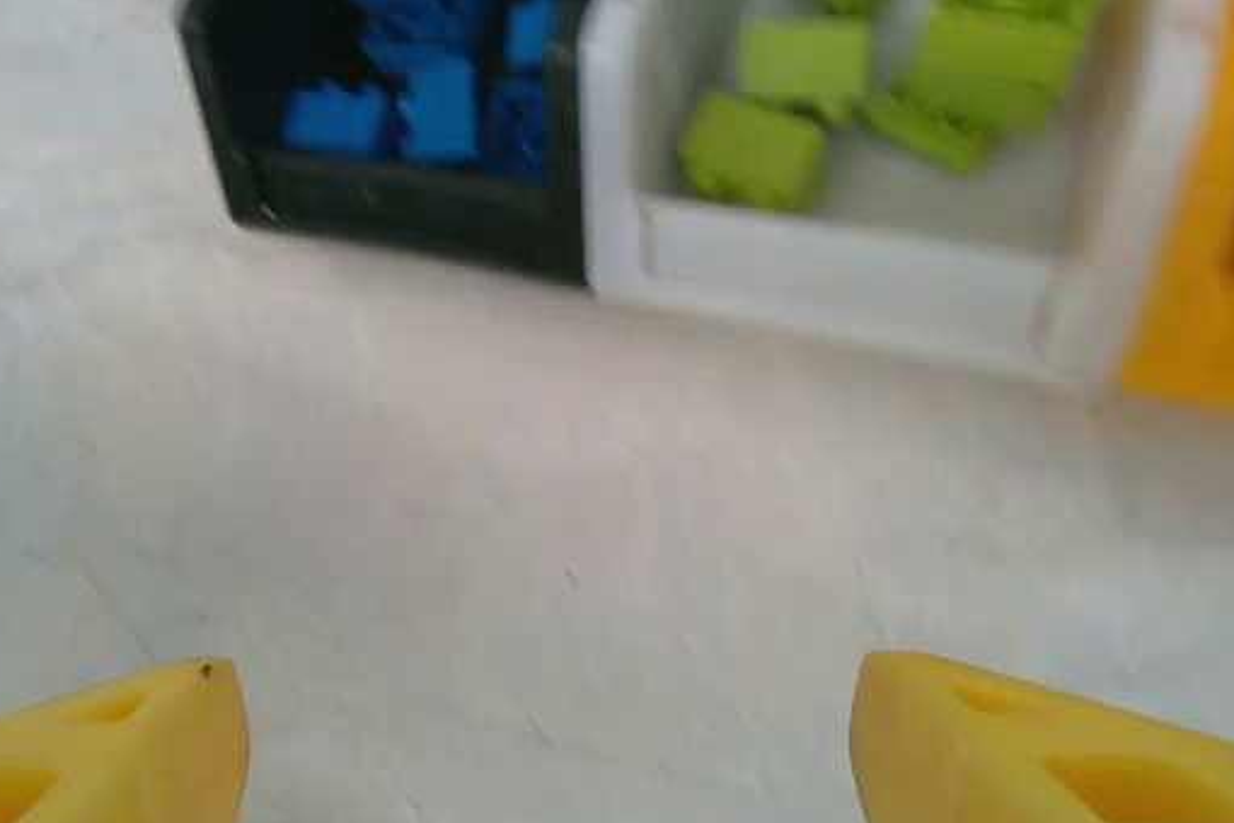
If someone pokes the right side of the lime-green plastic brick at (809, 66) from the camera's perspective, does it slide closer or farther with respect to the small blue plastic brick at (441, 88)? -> closer
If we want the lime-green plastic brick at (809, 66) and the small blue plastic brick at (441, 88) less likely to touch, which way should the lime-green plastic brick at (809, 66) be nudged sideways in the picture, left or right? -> right
